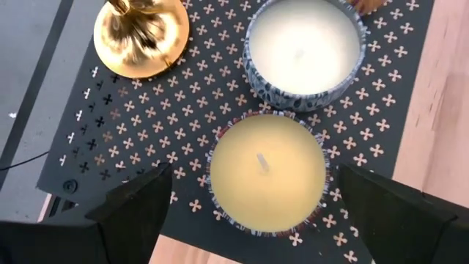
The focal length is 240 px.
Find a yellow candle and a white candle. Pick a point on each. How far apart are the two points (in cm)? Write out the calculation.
Yellow candle: pixel (267, 172), depth ~ 11.5 cm
White candle: pixel (304, 44), depth ~ 12.0 cm
Difference across the image ~ 6.7 cm
Depth difference = 12.0 - 11.5 = 0.5 cm
Total distance = sqrt(difference across the image**2 + depth difference**2) = sqrt(6.7**2 + 0.5**2) = 6.7 cm
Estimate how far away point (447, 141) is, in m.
0.27
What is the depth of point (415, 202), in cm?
6.8
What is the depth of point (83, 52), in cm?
126.3
